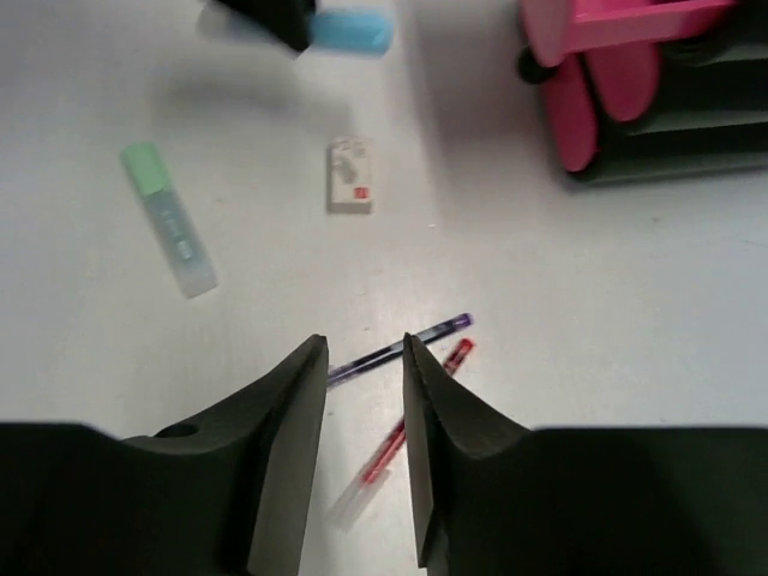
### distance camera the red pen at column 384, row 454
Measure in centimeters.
Roughly 29.1 centimeters.

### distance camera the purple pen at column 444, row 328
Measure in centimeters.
Roughly 31.8 centimeters.

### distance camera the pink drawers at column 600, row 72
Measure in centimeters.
Roughly 30.1 centimeters.

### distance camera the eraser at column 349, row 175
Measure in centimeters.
Roughly 33.1 centimeters.

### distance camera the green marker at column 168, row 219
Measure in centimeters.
Roughly 31.7 centimeters.

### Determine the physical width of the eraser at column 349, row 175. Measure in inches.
Probably around 1.2 inches.

